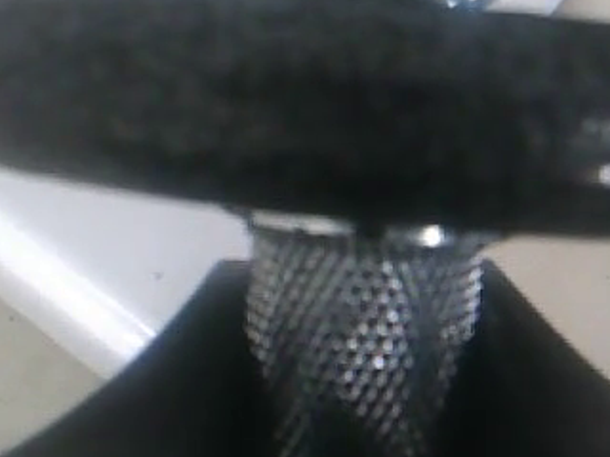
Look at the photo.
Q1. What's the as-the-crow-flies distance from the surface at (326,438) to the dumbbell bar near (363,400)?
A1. It's about 0.005 meters.

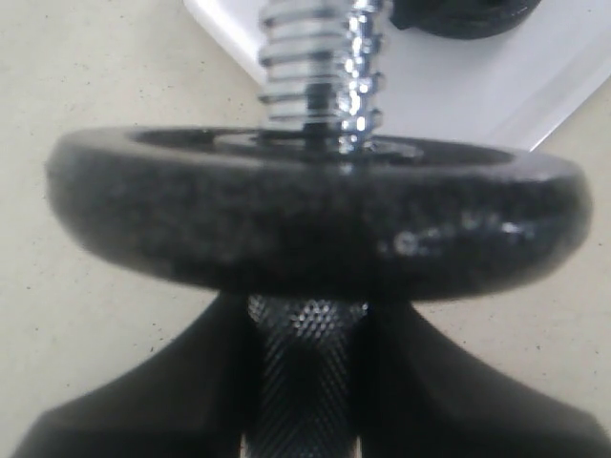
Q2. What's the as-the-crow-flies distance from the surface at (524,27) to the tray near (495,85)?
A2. It's about 0.042 meters.

